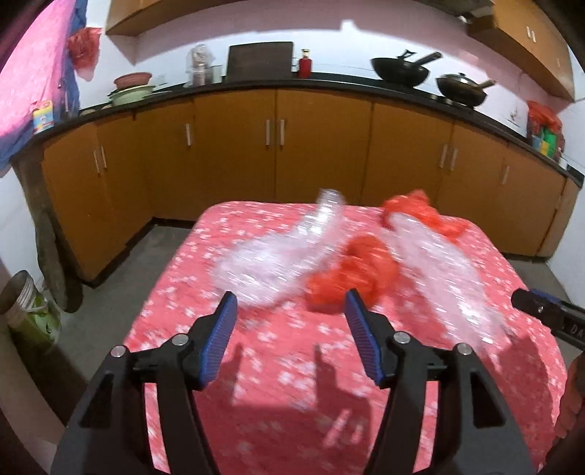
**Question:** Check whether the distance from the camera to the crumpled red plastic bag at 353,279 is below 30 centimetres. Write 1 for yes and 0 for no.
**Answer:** 1

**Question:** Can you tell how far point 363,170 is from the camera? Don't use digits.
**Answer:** eighty-nine centimetres

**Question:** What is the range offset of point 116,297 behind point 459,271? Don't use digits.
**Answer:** sixty-two centimetres

